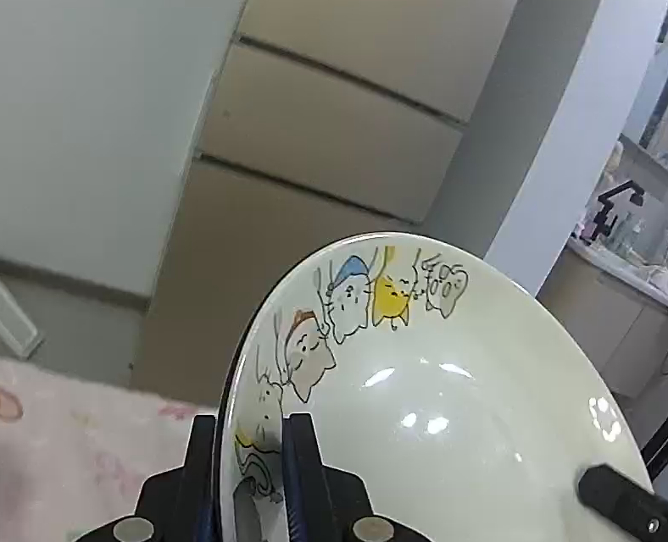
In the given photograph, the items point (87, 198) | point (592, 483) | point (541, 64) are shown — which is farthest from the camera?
point (87, 198)

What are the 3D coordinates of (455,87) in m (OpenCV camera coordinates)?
(0.265, -0.383, 1.031)

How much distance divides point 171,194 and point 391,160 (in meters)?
0.778

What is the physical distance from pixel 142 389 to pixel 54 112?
858 mm

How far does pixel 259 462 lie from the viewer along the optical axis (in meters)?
0.117

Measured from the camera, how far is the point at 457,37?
3.219 ft

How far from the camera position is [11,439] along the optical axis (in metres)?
0.248

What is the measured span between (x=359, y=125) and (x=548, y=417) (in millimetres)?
890

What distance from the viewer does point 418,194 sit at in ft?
3.697

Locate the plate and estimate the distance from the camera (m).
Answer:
[440, 427], 0.182 m

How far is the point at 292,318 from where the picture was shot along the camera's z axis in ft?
0.492

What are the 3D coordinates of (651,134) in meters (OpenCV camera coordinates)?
(1.280, -0.544, 1.742)

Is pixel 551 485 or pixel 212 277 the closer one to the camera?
pixel 551 485

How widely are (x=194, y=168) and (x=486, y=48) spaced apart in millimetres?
663

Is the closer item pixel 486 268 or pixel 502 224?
pixel 486 268

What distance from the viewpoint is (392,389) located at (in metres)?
0.178

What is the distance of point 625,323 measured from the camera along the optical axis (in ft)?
5.163

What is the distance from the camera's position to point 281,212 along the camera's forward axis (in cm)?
107.2

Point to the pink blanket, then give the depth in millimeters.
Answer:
(50, 469), 246 millimeters
